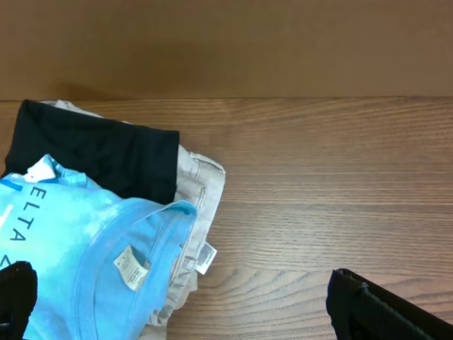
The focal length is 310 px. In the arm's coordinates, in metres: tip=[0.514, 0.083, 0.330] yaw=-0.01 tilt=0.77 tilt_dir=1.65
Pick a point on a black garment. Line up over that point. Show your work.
Black garment: pixel (123, 152)
Spot straight below the gripper: (203, 272)
Gap right in the image ≈ -0.094 m
Gap up in the image ≈ 0.136 m
Image right, in the arm's axes = (cos(yaw), sin(yaw)) = (cos(-0.01), sin(-0.01)) = (1.000, -0.010)
Image up, in the arm's axes = (-sin(yaw), cos(yaw)) = (0.010, 1.000)
Move = gap right × image right + gap up × image up = -0.094 × (1.000, -0.010) + 0.136 × (0.010, 1.000) = (-0.093, 0.137) m
New position = tip + move = (0.514, 0.083) + (-0.093, 0.137) = (0.421, 0.220) m
Length of the move = √((-0.093)² + 0.137²) = 0.166 m
Lined up before moving (within 0.02 m)? 0.166 ≥ 0.02, so no
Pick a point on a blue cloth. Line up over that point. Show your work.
Blue cloth: pixel (56, 223)
Spot straight below the gripper: (203, 272)
Gap right in the image ≈ -0.136 m
Gap up in the image ≈ 0.043 m
Image right, in the arm's axes = (cos(yaw), sin(yaw)) = (cos(-0.01), sin(-0.01)) = (1.000, -0.010)
Image up, in the arm's axes = (-sin(yaw), cos(yaw)) = (0.010, 1.000)
Move = gap right × image right + gap up × image up = -0.136 × (1.000, -0.010) + 0.043 × (0.010, 1.000) = (-0.136, 0.044) m
New position = tip + move = (0.514, 0.083) + (-0.136, 0.044) = (0.378, 0.127) m
Length of the move = √((-0.136)² + 0.044²) = 0.143 m
Lined up before moving (within 0.02 m)? 0.143 ≥ 0.02, so no
